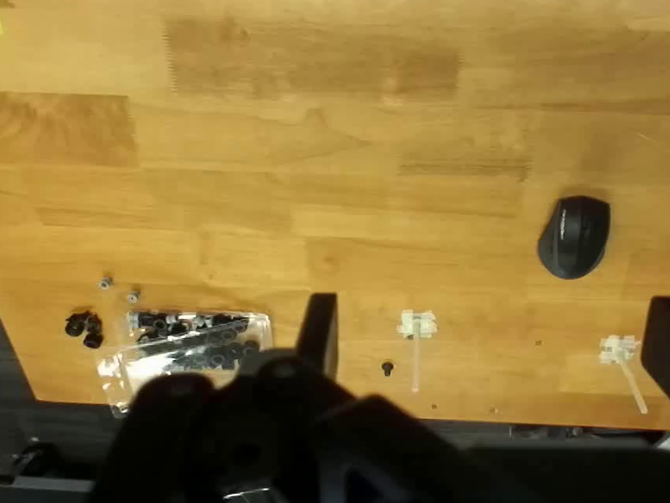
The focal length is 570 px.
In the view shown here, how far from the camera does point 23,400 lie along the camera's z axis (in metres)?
2.13

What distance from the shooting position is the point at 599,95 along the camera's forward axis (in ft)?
1.71

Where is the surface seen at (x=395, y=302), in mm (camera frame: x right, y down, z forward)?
(73, 61, 686)

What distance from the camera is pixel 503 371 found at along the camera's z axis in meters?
0.73

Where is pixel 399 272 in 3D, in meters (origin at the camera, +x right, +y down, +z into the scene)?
(0.075, 0.024, 0.660)

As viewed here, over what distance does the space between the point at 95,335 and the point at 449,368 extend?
1.500ft

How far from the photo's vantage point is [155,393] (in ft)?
0.36

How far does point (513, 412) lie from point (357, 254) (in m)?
0.33

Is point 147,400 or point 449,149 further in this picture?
point 449,149

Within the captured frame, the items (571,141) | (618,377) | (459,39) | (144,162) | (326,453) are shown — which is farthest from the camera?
(618,377)

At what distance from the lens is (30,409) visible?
2.16 meters

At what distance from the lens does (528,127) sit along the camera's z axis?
1.792ft

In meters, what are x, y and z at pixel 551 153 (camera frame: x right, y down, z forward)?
(0.217, -0.098, 0.558)

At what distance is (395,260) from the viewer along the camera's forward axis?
2.134 feet

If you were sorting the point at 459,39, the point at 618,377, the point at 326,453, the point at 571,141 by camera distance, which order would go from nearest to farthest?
1. the point at 326,453
2. the point at 459,39
3. the point at 571,141
4. the point at 618,377

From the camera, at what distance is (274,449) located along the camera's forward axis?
117mm

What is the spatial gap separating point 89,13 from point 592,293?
0.59 meters

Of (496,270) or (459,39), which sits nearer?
(459,39)

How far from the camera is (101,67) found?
1.859 feet

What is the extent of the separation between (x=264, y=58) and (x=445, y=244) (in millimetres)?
271

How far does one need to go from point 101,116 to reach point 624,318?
622 millimetres

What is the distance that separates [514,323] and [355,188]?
0.857 feet

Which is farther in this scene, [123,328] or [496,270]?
[123,328]
